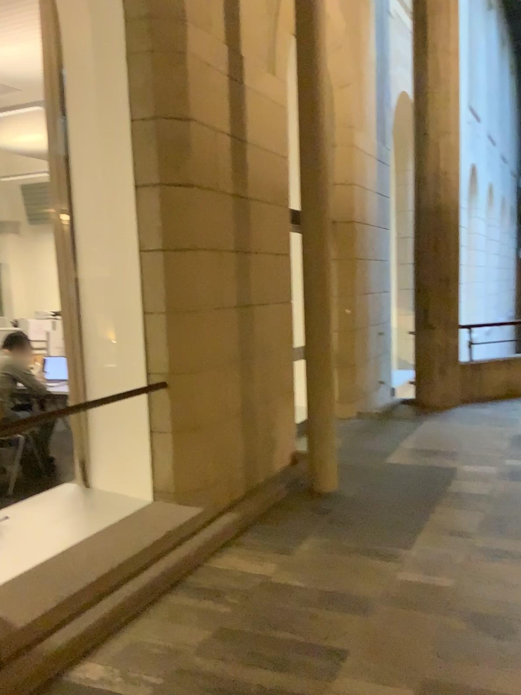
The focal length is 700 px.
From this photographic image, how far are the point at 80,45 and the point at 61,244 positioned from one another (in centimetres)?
129

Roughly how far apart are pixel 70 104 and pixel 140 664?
3540 millimetres

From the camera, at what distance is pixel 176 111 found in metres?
4.33

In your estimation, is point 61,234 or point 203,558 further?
point 61,234

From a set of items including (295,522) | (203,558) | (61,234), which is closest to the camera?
(203,558)

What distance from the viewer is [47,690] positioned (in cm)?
262

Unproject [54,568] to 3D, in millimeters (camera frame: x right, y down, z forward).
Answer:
(-1029, 1102, 3480)

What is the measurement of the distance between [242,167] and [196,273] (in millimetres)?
1015

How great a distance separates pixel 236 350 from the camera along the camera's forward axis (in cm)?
495

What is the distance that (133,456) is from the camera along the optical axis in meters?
4.60

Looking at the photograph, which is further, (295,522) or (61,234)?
(61,234)

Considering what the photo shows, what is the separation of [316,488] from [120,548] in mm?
1558

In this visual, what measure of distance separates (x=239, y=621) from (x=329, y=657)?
1.64 ft

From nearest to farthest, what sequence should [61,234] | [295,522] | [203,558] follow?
[203,558] → [295,522] → [61,234]

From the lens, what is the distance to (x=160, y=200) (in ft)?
14.2

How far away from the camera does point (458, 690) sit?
8.28ft

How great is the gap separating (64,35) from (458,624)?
13.8 feet

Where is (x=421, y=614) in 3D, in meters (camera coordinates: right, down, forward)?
(0.72, 1.19, 3.10)

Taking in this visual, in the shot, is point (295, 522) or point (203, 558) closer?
point (203, 558)

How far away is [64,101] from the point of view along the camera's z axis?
4.74 metres

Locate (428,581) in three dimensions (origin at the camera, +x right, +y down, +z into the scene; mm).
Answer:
(828, 1154, 3442)

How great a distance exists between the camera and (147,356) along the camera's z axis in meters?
4.45

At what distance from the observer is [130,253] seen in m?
4.43
